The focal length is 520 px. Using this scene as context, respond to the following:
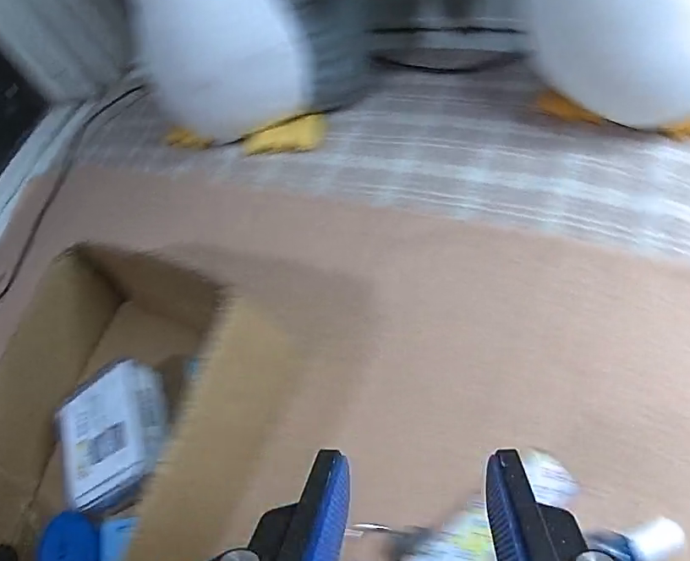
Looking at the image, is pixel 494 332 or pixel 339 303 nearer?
pixel 494 332

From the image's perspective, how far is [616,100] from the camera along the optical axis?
0.773 feet

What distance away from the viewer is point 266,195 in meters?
0.338

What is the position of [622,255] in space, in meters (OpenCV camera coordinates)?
(0.129, -0.014, 0.219)

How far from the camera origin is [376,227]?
28.6cm

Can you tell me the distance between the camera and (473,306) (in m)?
0.238

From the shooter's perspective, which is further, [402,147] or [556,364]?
[402,147]

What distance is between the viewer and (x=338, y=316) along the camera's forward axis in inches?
10.44

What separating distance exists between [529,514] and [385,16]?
0.398 metres

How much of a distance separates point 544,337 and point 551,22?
158 mm

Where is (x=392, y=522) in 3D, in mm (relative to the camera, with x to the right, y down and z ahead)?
(18, 100, 200)

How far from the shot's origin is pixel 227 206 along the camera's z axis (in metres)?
0.350

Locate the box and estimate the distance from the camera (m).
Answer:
(25, 387), 0.281 m

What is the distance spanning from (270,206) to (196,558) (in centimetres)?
21.3

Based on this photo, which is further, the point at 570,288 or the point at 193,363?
the point at 193,363

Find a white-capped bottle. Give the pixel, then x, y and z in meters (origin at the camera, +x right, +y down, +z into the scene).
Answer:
(643, 540), at (0.111, 0.097, 0.156)

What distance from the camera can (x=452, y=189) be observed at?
0.282 m

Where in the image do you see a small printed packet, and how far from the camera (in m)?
(457, 548), 0.174 m

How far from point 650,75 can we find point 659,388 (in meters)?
0.151

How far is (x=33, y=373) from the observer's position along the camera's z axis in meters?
0.285
